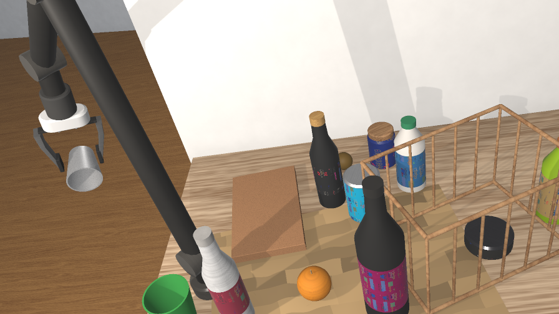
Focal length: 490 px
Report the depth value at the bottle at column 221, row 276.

About 80.7 cm

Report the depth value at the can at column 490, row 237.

About 89.4 cm

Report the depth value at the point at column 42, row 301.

About 186.6 cm

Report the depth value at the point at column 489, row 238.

About 89.3 cm

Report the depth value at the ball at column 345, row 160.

About 114.3 cm

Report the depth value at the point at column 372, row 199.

About 68.6 cm

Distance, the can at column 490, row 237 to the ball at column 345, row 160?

About 36.7 cm

